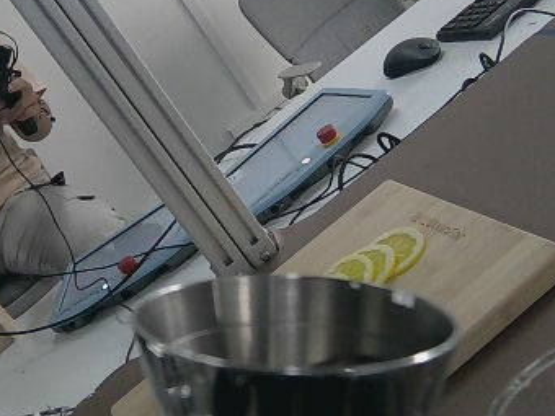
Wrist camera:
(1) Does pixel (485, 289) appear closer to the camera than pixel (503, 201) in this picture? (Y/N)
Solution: Y
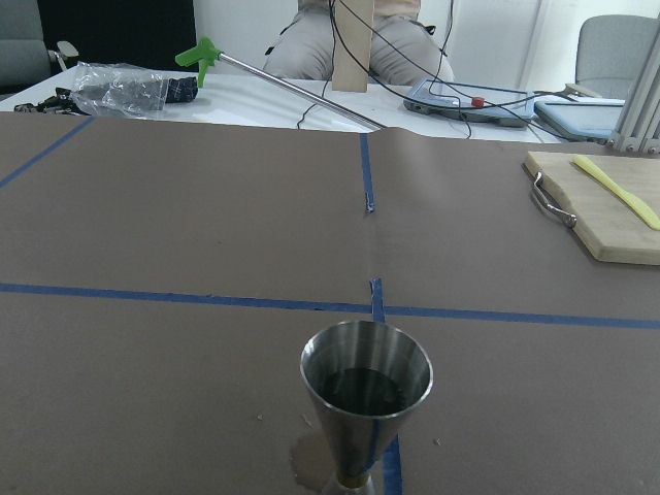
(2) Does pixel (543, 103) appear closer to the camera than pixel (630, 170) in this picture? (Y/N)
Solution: N
